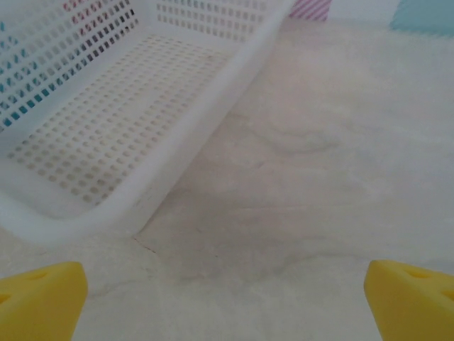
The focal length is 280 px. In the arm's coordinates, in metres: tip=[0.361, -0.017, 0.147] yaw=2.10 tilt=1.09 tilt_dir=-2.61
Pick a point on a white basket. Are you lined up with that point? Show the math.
White basket: pixel (117, 88)
Where the gripper would land, going straight down: (226, 328)
Offset right in the image ≈ -0.129 m
Offset up in the image ≈ 0.255 m
Image right, in the arm's axes = (cos(yaw), sin(yaw)) = (cos(2.10), sin(2.10)) = (-0.505, 0.863)
Image up, in the arm's axes = (-sin(yaw), cos(yaw)) = (-0.863, -0.505)
Move = offset right × image right + offset up × image up = -0.129 × (-0.505, 0.863) + 0.255 × (-0.863, -0.505) = (-0.155, -0.240) m
New position = tip + move = (0.361, -0.017) + (-0.155, -0.240) = (0.206, -0.257) m
Length of the move = √((-0.155)² + (-0.240)²) = 0.286 m
Lined up (within 0.02 m)? 0.286 ≥ 0.02, so no
